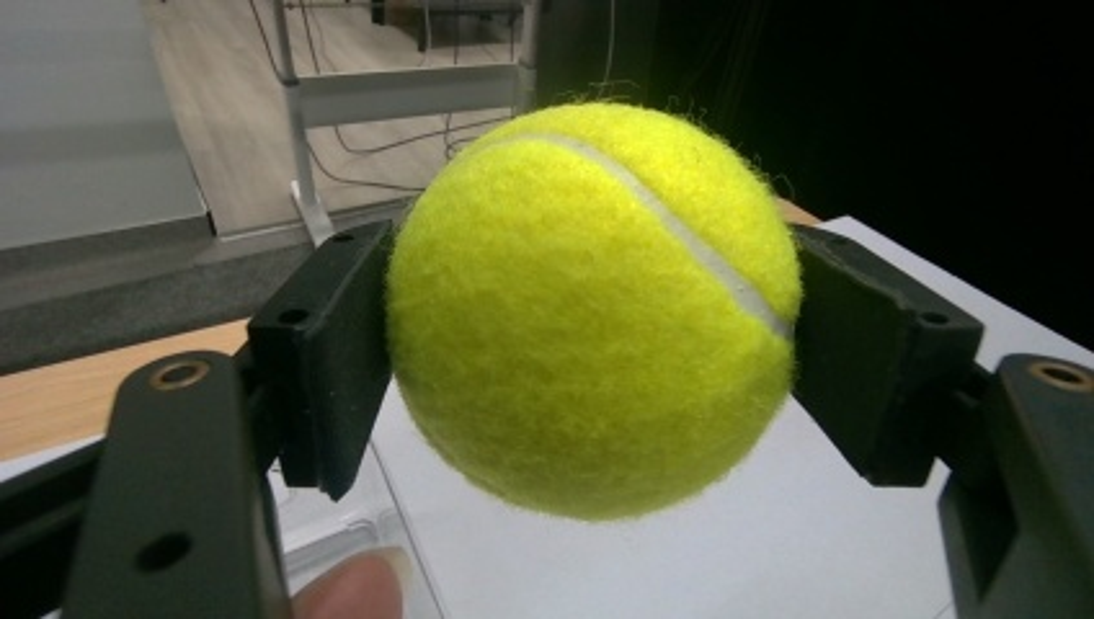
What's the minimum gripper opening that fits around the ball in mm? Just the number.
Answer: 68
